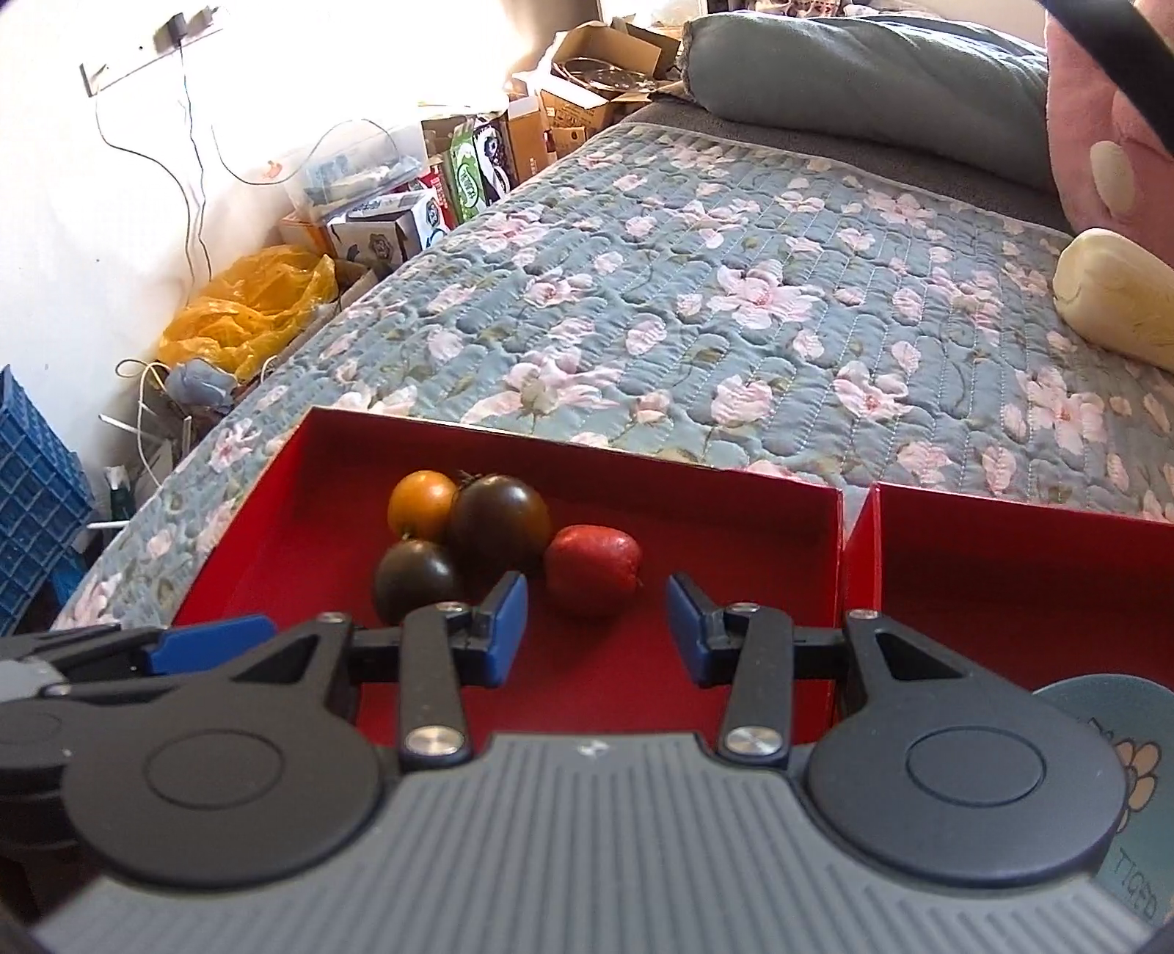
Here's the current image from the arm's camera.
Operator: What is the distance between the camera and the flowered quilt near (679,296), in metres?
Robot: About 0.314 m.
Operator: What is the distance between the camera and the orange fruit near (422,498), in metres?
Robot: About 0.200 m.
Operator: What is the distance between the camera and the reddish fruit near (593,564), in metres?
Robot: About 0.176 m.
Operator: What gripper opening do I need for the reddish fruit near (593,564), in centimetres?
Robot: About 3.0 cm.
